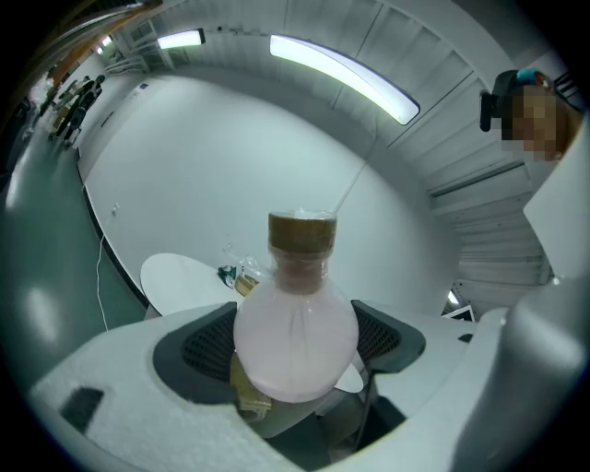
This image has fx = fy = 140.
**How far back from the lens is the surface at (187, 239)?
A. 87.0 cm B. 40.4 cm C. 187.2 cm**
A. 87.0 cm

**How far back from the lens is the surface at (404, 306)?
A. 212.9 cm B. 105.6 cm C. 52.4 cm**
B. 105.6 cm

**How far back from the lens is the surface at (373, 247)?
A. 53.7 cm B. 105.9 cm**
B. 105.9 cm

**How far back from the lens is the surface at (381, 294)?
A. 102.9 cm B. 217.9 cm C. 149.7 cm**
A. 102.9 cm

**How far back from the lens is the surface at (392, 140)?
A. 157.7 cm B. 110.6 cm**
B. 110.6 cm

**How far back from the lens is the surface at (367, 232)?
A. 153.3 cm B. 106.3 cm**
B. 106.3 cm

